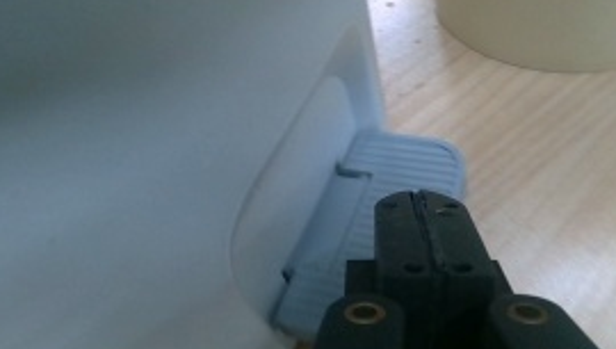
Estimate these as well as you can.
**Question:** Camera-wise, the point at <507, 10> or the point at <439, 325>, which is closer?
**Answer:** Pretty sure it's the point at <439, 325>.

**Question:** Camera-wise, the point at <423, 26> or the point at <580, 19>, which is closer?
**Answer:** Pretty sure it's the point at <580, 19>.

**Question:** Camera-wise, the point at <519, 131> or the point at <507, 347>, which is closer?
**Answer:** Pretty sure it's the point at <507, 347>.

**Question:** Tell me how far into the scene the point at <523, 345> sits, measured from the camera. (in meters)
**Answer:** Roughly 0.059 m.

